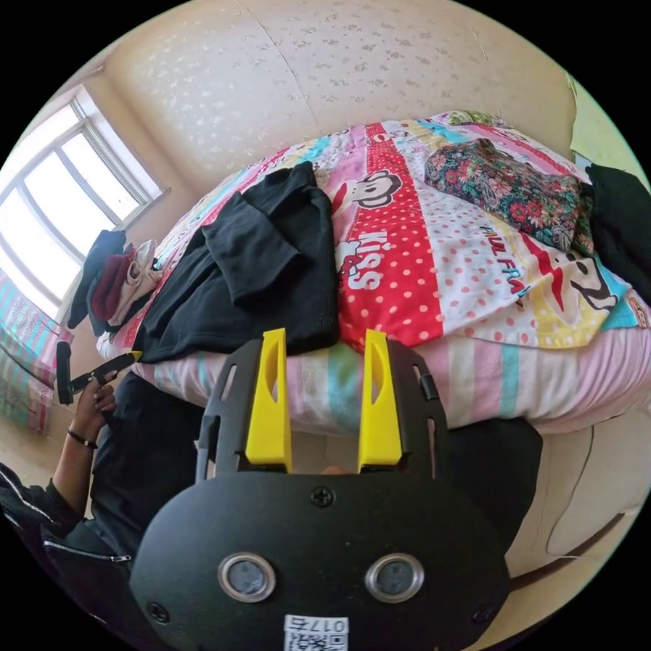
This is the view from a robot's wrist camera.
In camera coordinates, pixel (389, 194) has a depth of 0.340 metres.
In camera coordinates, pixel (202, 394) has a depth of 0.271 metres.
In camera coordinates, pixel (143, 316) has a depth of 0.466 metres.
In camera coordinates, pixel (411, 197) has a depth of 0.316 metres.
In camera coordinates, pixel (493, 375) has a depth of 0.138 metres.
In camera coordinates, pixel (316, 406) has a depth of 0.194 metres.
